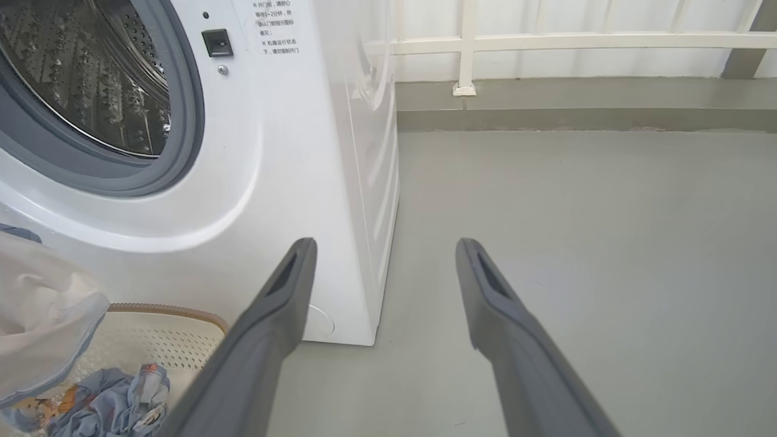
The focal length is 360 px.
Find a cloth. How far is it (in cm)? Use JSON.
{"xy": [109, 418], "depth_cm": 42.4}
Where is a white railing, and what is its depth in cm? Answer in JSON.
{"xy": [742, 39], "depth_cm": 89.2}
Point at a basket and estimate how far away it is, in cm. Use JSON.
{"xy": [170, 336], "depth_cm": 48.6}
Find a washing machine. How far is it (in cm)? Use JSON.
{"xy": [214, 97], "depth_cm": 31.6}
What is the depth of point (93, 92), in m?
0.510
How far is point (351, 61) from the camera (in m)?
0.339
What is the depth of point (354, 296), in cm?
43.5
